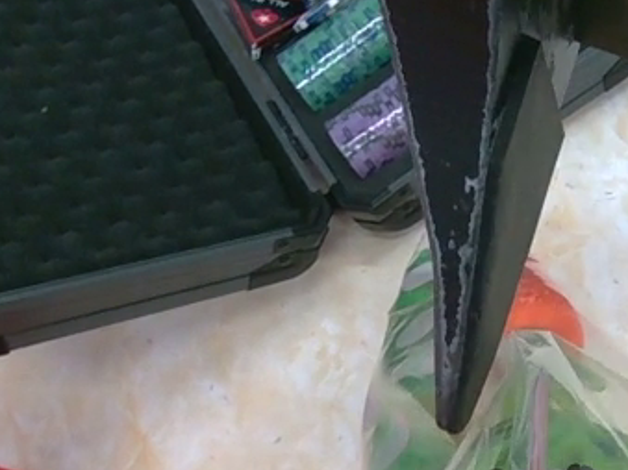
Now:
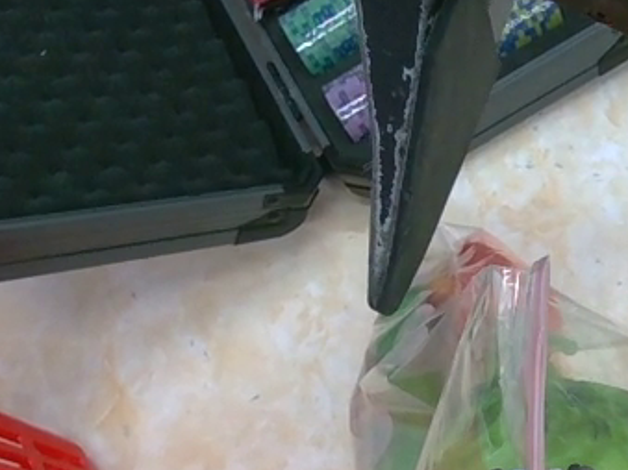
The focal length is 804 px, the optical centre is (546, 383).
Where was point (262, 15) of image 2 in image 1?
[260, 54]
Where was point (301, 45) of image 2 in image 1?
[300, 82]
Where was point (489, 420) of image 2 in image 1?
moved
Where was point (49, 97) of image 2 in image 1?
[52, 155]
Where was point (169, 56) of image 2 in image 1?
[169, 102]
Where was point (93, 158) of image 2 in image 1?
[101, 214]
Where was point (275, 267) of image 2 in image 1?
[289, 306]
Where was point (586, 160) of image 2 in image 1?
[597, 178]
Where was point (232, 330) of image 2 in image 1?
[250, 372]
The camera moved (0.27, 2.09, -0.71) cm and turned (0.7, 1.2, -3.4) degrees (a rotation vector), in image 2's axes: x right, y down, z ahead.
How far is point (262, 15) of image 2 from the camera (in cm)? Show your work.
Same point in image 1: (260, 54)
Lens distortion: small
Without the rotation = (260, 54) rotated by (-0.7, -1.2, 3.4) degrees = (262, 46)
Disparity in y = 46 − 15 = 31 px
Pixels from centre = 46 − 383 = -337 px
Depth = (focal length × move down − pixels from centre × move ahead) / disparity = (804 × 2.09 − (-337) × (-0.71)) / 31 = (1680.36 − 239.27) / 31 = 1441.09 / 31 = 46.5 cm
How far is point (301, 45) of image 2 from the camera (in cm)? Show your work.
Same point in image 1: (300, 82)
Lens distortion: small
Without the rotation = (300, 82) rotated by (-0.7, -1.2, 3.4) degrees = (301, 77)
Disparity in y = 77 − 45 = 32 px
Pixels from centre = 77 − 383 = -306 px
Depth = (focal length × move down − pixels from centre × move ahead) / disparity = (804 × 2.09 − (-306) × (-0.71)) / 32 = (1680.36 − 217.26) / 32 = 1463.1 / 32 = 45.7 cm
